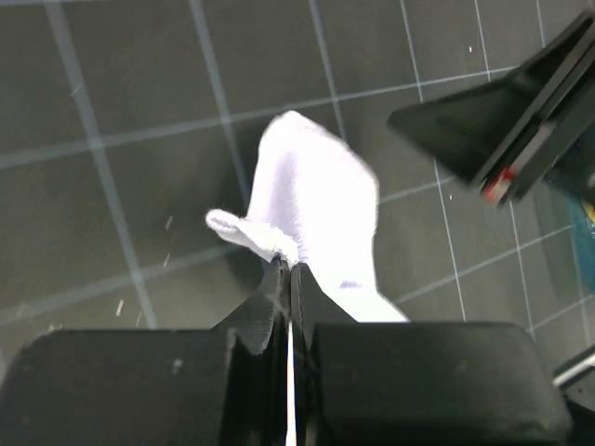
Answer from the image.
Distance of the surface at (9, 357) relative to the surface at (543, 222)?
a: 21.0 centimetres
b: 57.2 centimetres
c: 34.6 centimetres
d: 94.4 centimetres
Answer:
b
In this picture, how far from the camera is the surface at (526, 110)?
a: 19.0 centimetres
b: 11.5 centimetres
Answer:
a
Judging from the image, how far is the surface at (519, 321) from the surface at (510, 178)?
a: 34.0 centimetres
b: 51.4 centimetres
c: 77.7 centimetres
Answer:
a
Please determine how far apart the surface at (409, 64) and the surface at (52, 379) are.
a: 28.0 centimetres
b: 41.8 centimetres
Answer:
b
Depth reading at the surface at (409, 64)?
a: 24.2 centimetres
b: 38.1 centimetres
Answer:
b
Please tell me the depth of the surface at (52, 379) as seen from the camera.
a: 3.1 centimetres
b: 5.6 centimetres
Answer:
a
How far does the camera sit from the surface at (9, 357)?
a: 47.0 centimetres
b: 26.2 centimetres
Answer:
b
